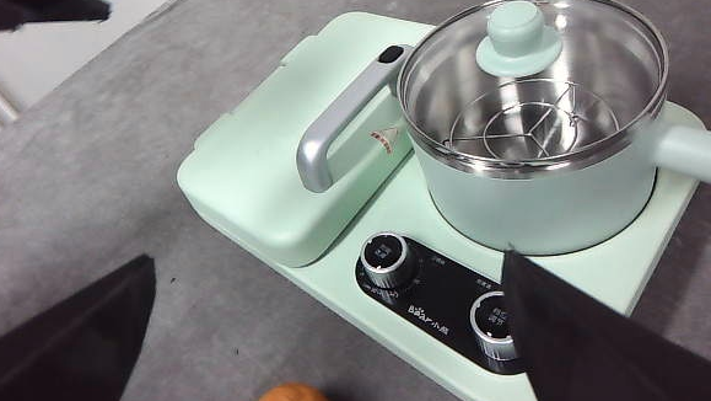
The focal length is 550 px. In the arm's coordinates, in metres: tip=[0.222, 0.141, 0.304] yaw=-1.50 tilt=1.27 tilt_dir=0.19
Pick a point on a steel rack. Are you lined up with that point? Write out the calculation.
Steel rack: at (533, 134)
Spot straight below the gripper: below the image
Error right in the image ~ 0.083 m
Error up in the image ~ 0.217 m
Image right, in the arm's axes = (cos(yaw), sin(yaw)) = (cos(-1.50), sin(-1.50)) = (0.071, -0.997)
Image up, in the arm's axes = (-sin(yaw), cos(yaw)) = (0.997, 0.071)
Move = error right * image right + error up * image up = 0.083 * (0.071, -0.997) + 0.217 * (0.997, 0.071) = (0.222, -0.067) m
Goal = tip + move = (0.222, 0.141) + (0.222, -0.067) = (0.444, 0.074) m
Distance to move = sqrt(0.222**2 + (-0.067)**2) = 0.232 m
Lined up (within 0.02 m)? 0.232 >= 0.02, so no
